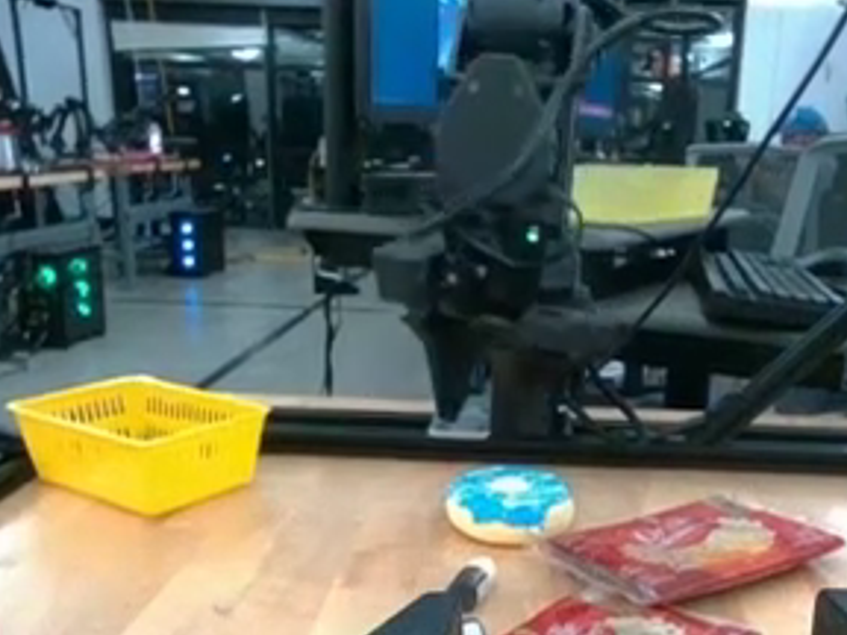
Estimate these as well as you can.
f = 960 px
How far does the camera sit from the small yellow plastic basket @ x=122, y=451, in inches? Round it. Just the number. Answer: 24
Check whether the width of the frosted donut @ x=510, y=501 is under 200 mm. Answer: Yep
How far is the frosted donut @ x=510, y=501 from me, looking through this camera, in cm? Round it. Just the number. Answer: 62
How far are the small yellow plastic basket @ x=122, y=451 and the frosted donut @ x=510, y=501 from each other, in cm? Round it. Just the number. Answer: 25
